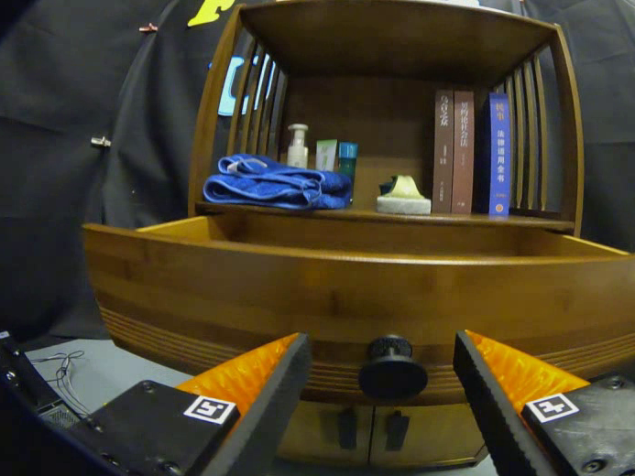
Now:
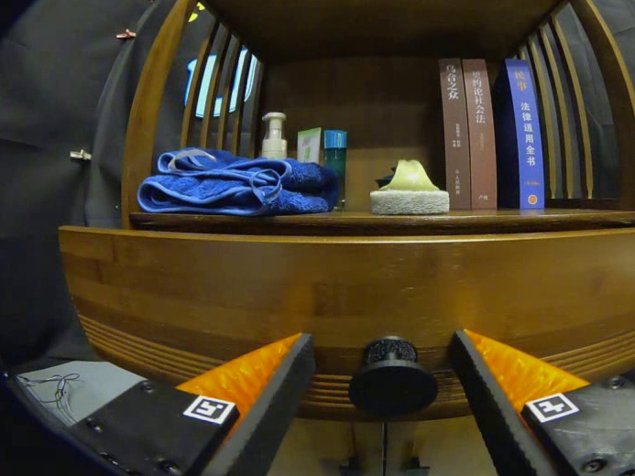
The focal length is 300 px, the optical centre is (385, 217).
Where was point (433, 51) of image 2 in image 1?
[432, 77]
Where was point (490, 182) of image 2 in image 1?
[467, 193]
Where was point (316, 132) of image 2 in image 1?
[333, 143]
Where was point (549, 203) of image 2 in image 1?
[512, 211]
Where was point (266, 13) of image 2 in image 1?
[297, 39]
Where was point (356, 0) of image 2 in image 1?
[373, 36]
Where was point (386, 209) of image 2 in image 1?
[387, 209]
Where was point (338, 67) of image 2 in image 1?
[352, 85]
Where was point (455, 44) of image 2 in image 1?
[451, 72]
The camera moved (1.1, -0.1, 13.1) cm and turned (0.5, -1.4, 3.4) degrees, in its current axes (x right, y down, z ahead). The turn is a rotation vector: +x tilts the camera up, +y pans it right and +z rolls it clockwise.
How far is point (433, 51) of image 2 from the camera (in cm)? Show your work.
Match in image 1: (432, 77)
Lens distortion: too large to triangulate
Estimated depth ≈ 53.8 cm
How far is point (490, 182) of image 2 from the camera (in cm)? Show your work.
Match in image 1: (467, 193)
Lens distortion: too large to triangulate
Estimated depth ≈ 41.4 cm
